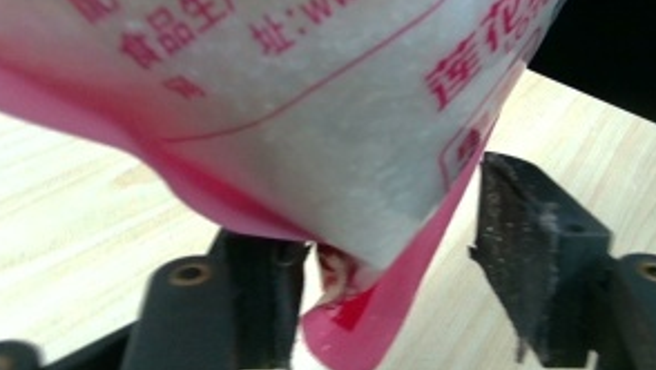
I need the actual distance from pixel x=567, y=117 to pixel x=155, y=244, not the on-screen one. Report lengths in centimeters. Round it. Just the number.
24
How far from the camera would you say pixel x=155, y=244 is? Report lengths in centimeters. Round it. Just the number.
18
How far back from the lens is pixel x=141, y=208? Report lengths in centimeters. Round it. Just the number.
19
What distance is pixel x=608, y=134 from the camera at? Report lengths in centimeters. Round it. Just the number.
27
